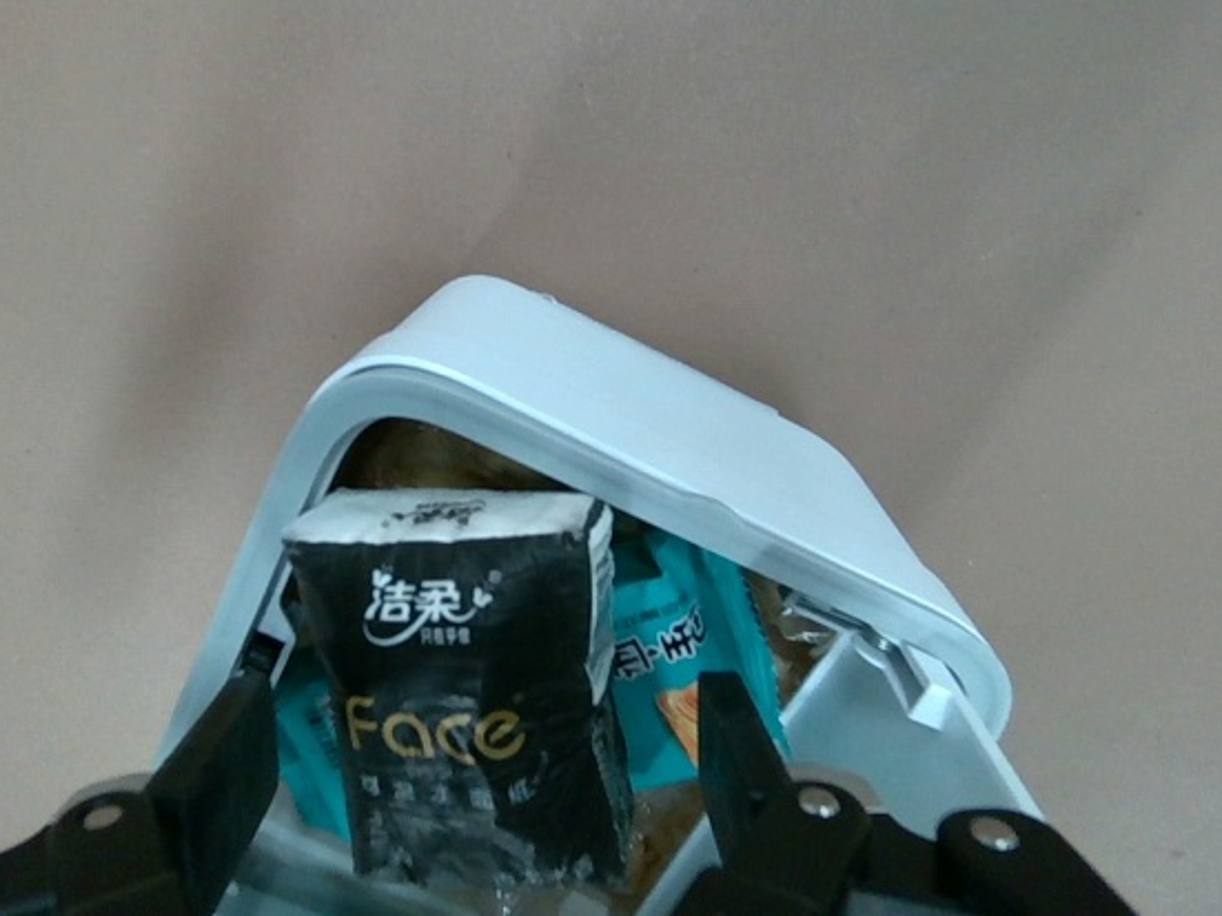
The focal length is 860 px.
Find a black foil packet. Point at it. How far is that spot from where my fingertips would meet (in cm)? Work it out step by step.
Where the fingertips would meet: at (485, 699), depth ≈ 16.4 cm
Black foil packet: at (460, 695), depth ≈ 15.0 cm
Forward = object depth − fingertip depth = 15.0 − 16.4 = -1.4 cm
Right of the fingertips ≈ -0.3 cm
Down from the fingertips ≈ -0.6 cm
Total distance = √(forward² + right² + down²) = √((-1.4)² + (-0.3)² + (-0.6)²) = 1.6 cm
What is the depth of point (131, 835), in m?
0.104
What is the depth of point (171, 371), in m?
0.283
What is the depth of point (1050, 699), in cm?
29.8
